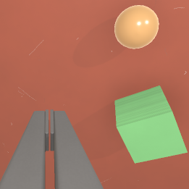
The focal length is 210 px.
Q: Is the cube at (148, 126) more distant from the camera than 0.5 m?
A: Nope.
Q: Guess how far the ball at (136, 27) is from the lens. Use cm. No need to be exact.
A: Roughly 21 cm.
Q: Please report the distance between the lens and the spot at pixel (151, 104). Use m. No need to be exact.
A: Roughly 0.26 m.
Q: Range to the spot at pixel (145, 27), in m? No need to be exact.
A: Roughly 0.21 m.
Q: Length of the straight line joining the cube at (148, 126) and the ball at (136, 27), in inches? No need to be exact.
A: Roughly 4 in.
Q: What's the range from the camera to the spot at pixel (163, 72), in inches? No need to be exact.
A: Roughly 11 in.
